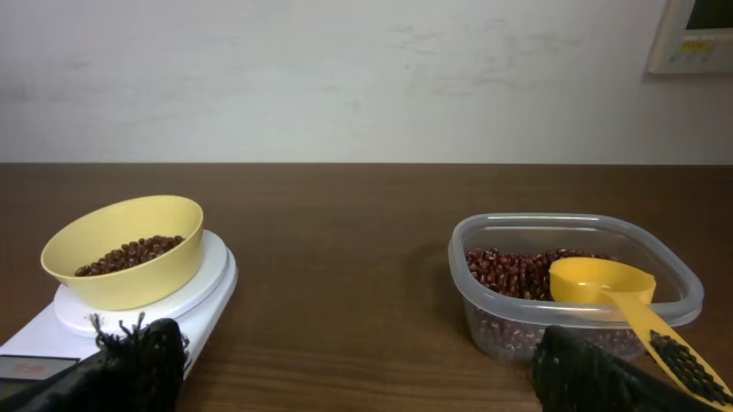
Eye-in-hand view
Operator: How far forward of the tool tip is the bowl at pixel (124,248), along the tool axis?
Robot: 22.7 cm more.
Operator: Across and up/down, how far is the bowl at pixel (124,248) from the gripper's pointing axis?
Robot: The sideways and vertical offset from the gripper's axis to the bowl at pixel (124,248) is 22.8 cm to the left and 11.1 cm down.
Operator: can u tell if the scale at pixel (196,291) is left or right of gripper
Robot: I'd say left.
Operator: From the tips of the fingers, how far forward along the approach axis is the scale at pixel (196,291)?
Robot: About 18.2 cm.
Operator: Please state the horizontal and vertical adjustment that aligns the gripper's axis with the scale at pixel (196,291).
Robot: Shift 14.2 cm to the left and 12.5 cm down.
